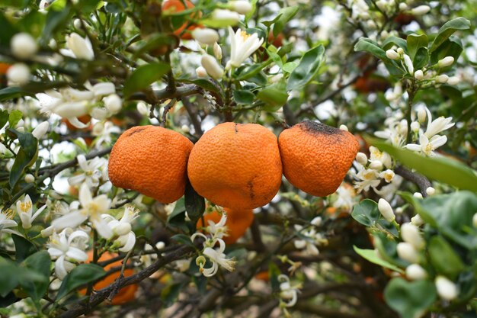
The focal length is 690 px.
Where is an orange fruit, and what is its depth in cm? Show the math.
Pixel: (236, 165)
Edge pixels: (188, 163), (281, 168)
Span in the image = √((281 - 188)² + (168 - 163)²) = 93 px
Actual span ≈ 6.8 cm
Distance from the camera = focal length × actual span / span in the image = 690 × 6.8 / 93 = 50.5 cm
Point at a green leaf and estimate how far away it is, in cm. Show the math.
Pixel: (24, 156)
Edge pixels: (11, 187), (32, 135)
Span in the image = √((32 - 11)² + (187 - 135)²) = 56 px
Actual span ≈ 4.7 cm
Distance from the camera = focal length × actual span / span in the image = 690 × 4.7 / 56 = 57.9 cm
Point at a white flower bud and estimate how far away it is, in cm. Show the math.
Pixel: (72, 109)
Edge pixels: (53, 111), (88, 107)
Span in the image = √((88 - 53)² + (111 - 107)²) = 35 px
Actual span ≈ 2.3 cm
Distance from the camera = focal length × actual span / span in the image = 690 × 2.3 / 35 = 45.3 cm
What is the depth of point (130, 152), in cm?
51.6
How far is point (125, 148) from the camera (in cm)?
52.1
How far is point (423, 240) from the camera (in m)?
0.441
